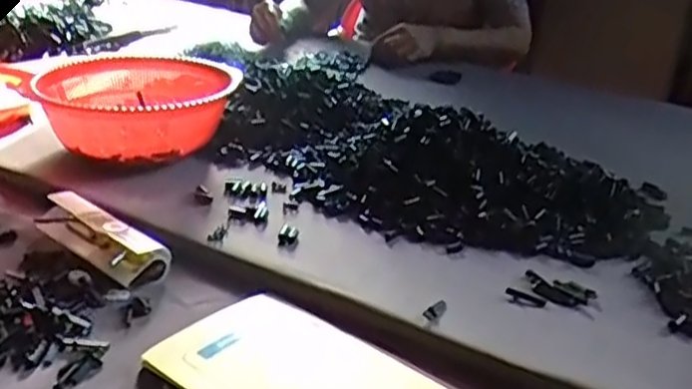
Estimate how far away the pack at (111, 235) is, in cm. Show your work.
Edges: (46, 196), (169, 268)
Real size ≈ 13.2 cm
Apparent size = sqrt((169 - 46)^2 + (268 - 196)^2) = 143 px
Focal length ≈ 700 px
Depth = focal length * real size / apparent size = 700 * 13.2 / 143 = 64.6 cm
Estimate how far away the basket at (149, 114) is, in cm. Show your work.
Edges: (29, 83), (240, 83)
Real size ≈ 26.4 cm
Apparent size = 240 - 29 = 211 px
Depth = focal length * real size / apparent size = 700 * 26.4 / 211 = 87.6 cm
